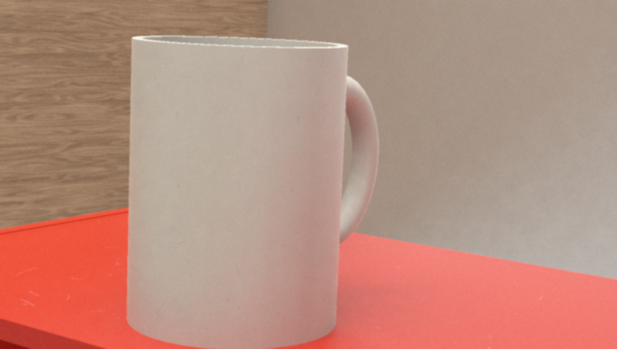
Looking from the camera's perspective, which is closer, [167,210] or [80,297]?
[167,210]

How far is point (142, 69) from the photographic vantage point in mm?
363

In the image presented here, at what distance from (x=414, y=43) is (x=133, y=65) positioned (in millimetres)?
3331

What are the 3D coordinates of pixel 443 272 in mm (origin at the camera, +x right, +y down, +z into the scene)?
(54, 39, 475)

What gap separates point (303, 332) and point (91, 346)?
66 millimetres

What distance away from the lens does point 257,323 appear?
36.1cm

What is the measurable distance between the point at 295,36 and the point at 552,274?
360.8 cm

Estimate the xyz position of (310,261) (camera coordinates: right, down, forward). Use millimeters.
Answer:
(1, 27, 367)

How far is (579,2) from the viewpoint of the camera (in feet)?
10.549

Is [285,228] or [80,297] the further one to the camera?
[80,297]

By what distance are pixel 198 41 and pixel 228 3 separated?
3656 millimetres

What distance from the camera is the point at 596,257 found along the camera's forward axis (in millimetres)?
3234

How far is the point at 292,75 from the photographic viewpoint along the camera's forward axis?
13.88 inches

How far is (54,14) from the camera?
3561 mm

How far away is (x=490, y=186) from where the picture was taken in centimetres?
348.5

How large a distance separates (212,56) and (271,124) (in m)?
0.027

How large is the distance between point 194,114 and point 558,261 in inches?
121.16

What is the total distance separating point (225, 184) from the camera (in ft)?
1.158

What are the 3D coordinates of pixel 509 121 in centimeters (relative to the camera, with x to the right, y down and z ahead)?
(58.2, -15.5, 341.5)

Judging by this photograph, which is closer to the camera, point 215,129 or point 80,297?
point 215,129

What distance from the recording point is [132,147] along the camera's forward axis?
0.374 meters
